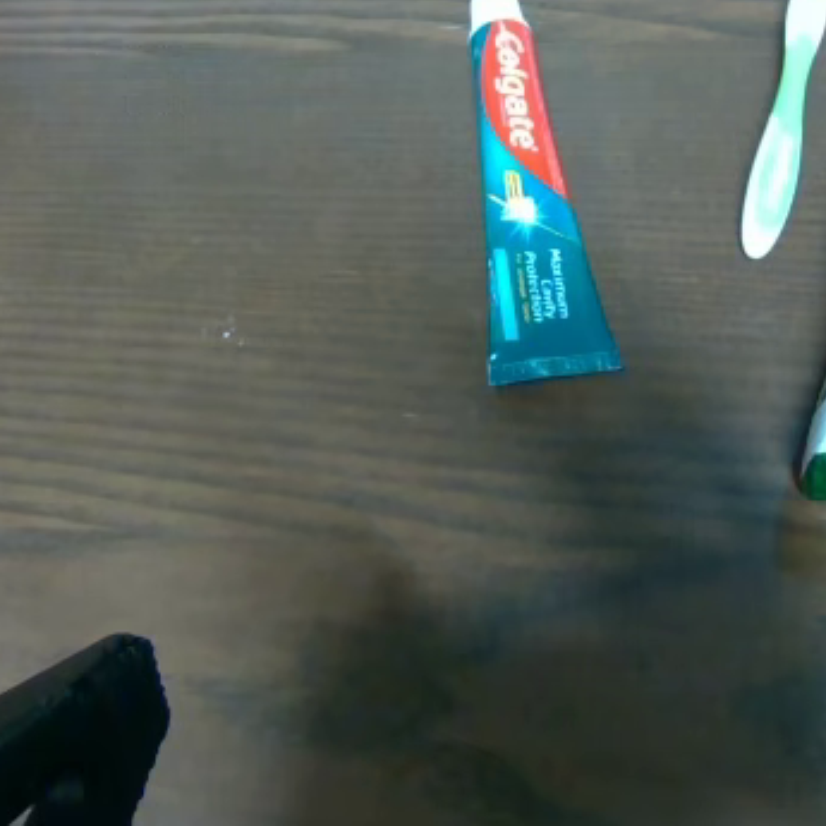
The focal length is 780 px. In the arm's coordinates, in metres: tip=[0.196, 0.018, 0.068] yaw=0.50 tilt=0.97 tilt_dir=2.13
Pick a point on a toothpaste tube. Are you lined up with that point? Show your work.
Toothpaste tube: pixel (549, 336)
Where the gripper would land if lowered straight down: (532, 740)
Offset right in the picture ≈ 0.005 m
Offset up in the picture ≈ 0.095 m
Picture right, in the arm's axes = (cos(yaw), sin(yaw)) = (cos(0.50), sin(0.50)) = (0.878, 0.479)
Picture up, in the arm's axes = (-sin(yaw), cos(yaw)) = (-0.479, 0.878)
Move = offset right × picture right + offset up × picture up = 0.005 × (0.878, 0.479) + 0.095 × (-0.479, 0.878) = (-0.041, 0.086) m
Target = tip + move = (0.196, 0.018) + (-0.041, 0.086) = (0.155, 0.104) m
Distance to move = √((-0.041)² + 0.086²) = 0.095 m
Lined up (within 0.02 m)? 0.095 ≥ 0.02, so no
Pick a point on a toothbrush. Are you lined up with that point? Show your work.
Toothbrush: pixel (774, 171)
Where the gripper would land if lowered straight down: (532, 740)
Offset right in the picture ≈ 0.071 m
Offset up in the picture ≈ 0.151 m
Picture right, in the arm's axes = (cos(yaw), sin(yaw)) = (cos(0.50), sin(0.50)) = (0.878, 0.479)
Picture up, in the arm's axes = (-sin(yaw), cos(yaw)) = (-0.479, 0.878)
Move = offset right × picture right + offset up × picture up = 0.071 × (0.878, 0.479) + 0.151 × (-0.479, 0.878) = (-0.010, 0.167) m
Target = tip + move = (0.196, 0.018) + (-0.010, 0.167) = (0.186, 0.185) m
Distance to move = √((-0.010)² + 0.167²) = 0.167 m
Lined up (within 0.02 m)? 0.167 ≥ 0.02, so no
